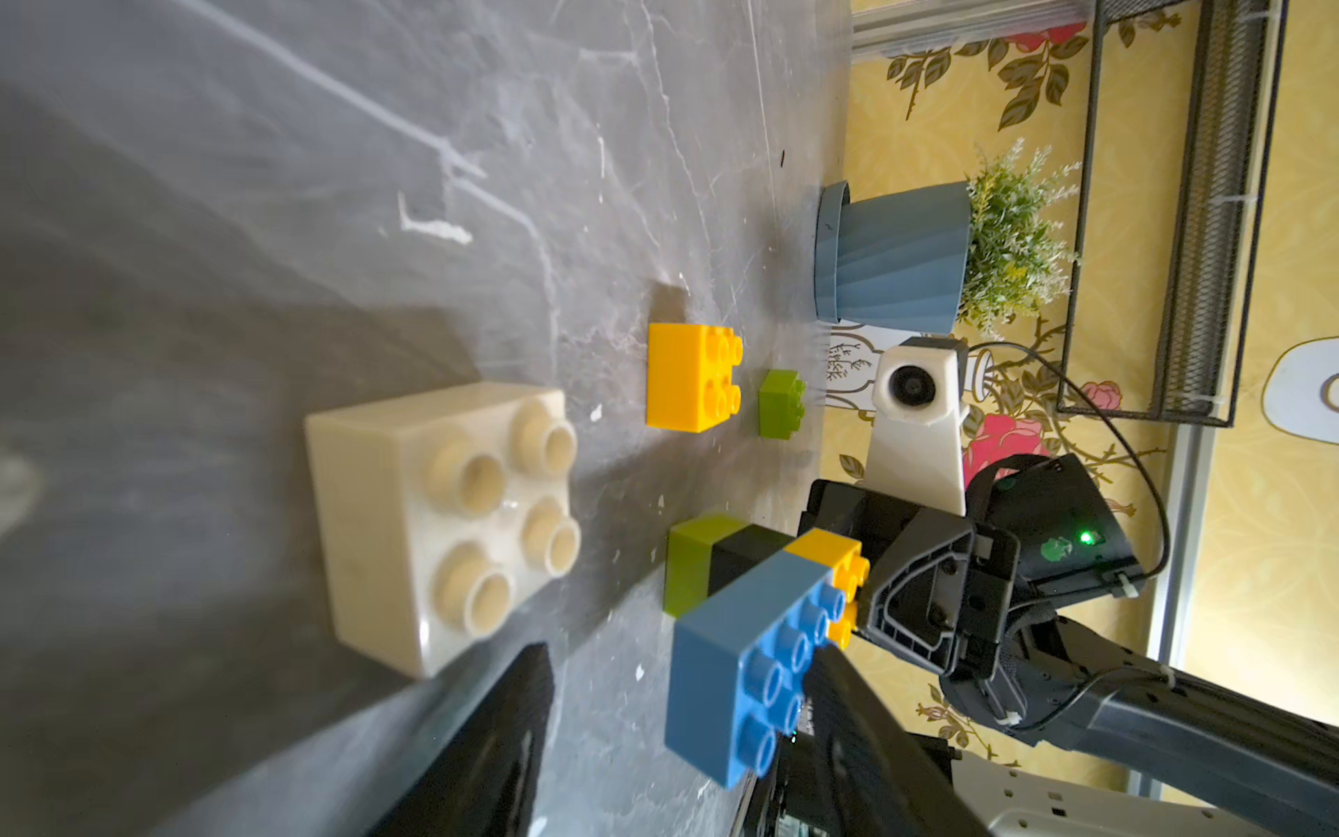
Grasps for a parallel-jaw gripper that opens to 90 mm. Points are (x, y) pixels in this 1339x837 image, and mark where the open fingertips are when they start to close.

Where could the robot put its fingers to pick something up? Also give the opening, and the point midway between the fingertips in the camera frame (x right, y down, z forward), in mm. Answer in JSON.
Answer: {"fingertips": [[434, 255], [460, 697]], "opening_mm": 70, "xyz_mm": [-37, 13, 76]}

